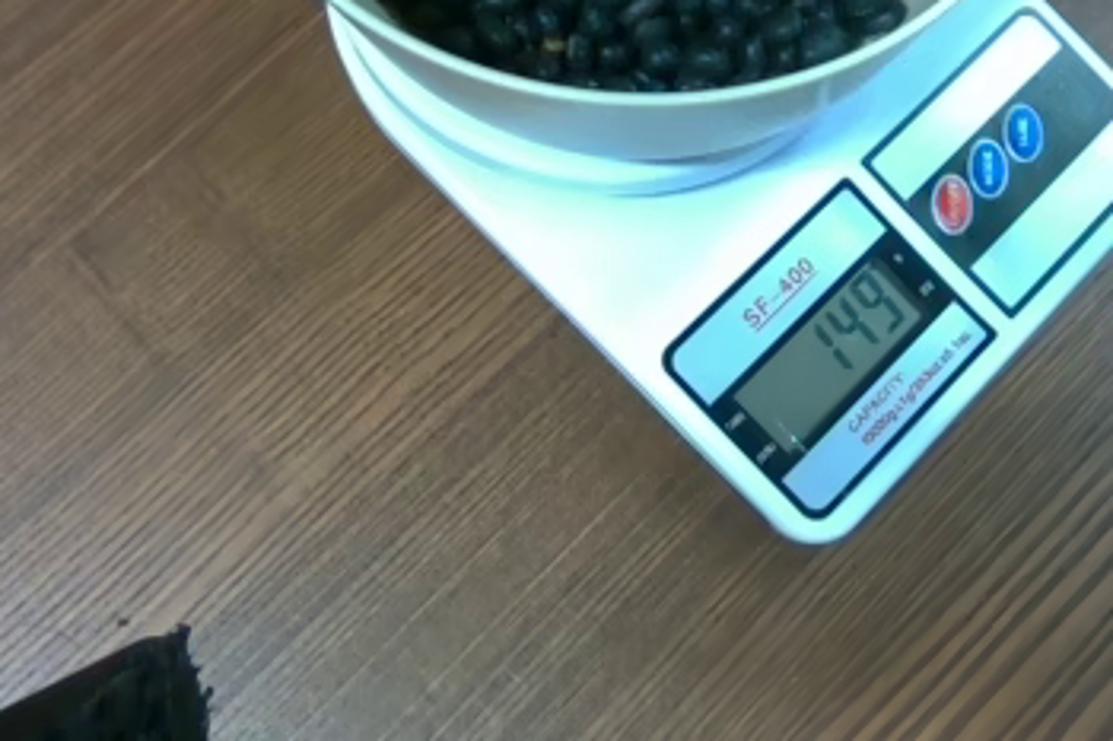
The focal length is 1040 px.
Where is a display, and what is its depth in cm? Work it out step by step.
Pixel: (866, 322)
Edges: (764, 428), (898, 282)
Size in pixels = √((898 - 764)² + (428 - 282)²) = 198 px
True size ≈ 5.0 cm
Distance = focal length · true size / size in pixels = 1040 · 5.0 / 198 = 26.3 cm
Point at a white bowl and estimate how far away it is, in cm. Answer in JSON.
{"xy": [583, 116], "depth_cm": 18.6}
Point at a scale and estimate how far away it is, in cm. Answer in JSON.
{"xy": [815, 281], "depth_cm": 25.6}
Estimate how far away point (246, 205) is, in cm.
27.3
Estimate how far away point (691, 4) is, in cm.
22.1
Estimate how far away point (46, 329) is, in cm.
26.1
